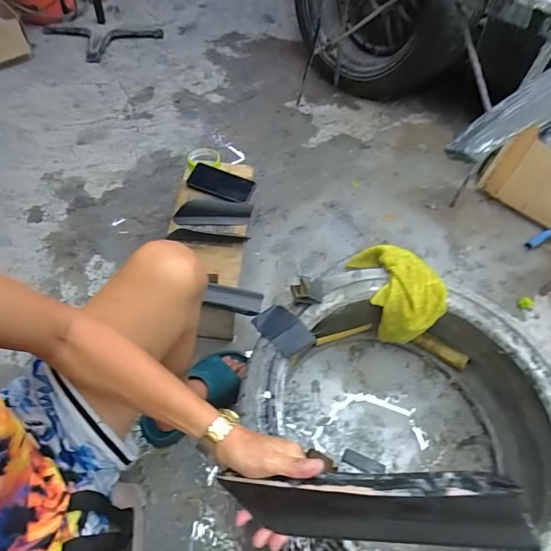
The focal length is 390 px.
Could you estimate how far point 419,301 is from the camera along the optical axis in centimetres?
76.4

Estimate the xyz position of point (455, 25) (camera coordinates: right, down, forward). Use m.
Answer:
(0.545, -0.758, 1.204)

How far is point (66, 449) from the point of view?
482mm

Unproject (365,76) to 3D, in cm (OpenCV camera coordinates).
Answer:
(34.9, -77.6, 153.6)

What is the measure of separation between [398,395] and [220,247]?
1.711ft

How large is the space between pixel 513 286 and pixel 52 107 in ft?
5.229

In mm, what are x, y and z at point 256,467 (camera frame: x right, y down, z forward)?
(-21, 201, 414)

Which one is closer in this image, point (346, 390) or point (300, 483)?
point (300, 483)

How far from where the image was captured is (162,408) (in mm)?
442

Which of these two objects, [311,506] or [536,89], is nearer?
[311,506]

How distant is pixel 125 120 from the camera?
135.3cm

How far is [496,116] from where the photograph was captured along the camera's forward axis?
0.643m

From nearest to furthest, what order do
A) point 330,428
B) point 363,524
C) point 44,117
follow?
1. point 363,524
2. point 330,428
3. point 44,117

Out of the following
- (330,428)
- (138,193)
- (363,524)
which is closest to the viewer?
(363,524)

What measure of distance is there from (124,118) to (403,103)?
1.046 metres

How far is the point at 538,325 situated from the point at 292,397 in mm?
674

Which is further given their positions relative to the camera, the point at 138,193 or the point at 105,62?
the point at 105,62

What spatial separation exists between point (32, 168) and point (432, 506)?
4.374 feet

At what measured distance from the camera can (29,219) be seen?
1.081 metres

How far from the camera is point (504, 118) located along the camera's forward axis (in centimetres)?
63.6

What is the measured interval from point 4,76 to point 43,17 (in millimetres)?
364

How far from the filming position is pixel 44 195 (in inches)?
44.45

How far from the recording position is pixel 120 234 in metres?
1.090
